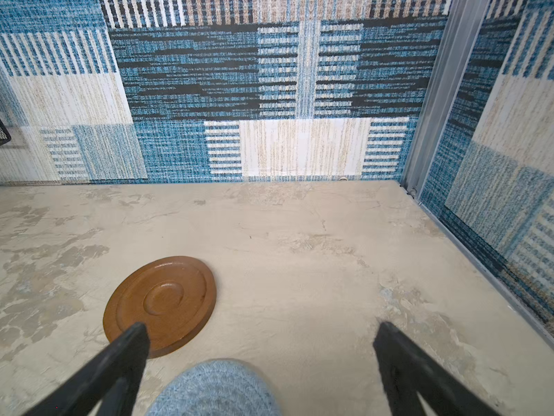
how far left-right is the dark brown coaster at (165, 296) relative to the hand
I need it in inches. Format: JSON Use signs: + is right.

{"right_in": -4.0}

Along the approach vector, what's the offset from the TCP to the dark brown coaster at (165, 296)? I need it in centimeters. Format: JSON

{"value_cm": 12.2}

